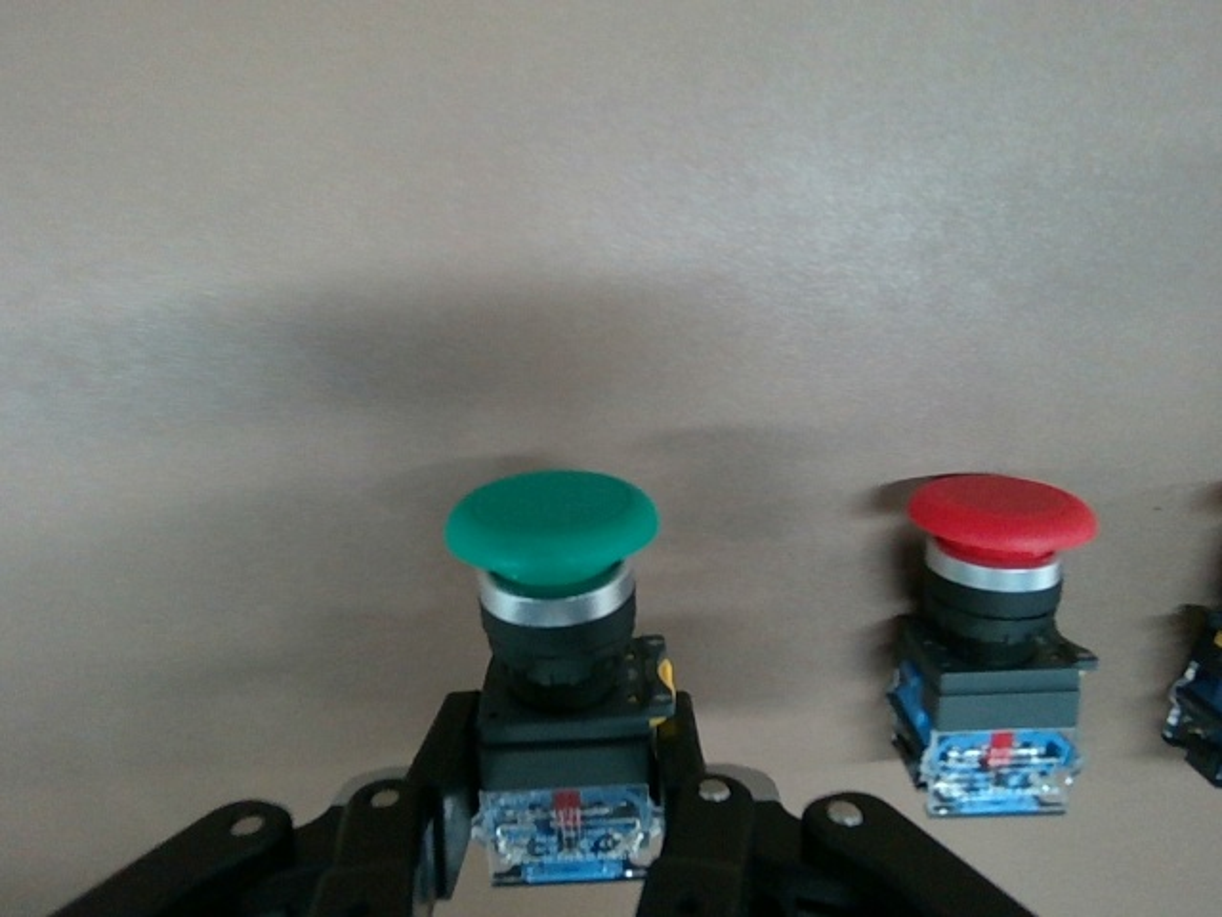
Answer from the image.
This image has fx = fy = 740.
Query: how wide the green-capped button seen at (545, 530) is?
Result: 0.038 metres
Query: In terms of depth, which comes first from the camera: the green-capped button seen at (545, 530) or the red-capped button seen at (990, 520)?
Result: The green-capped button
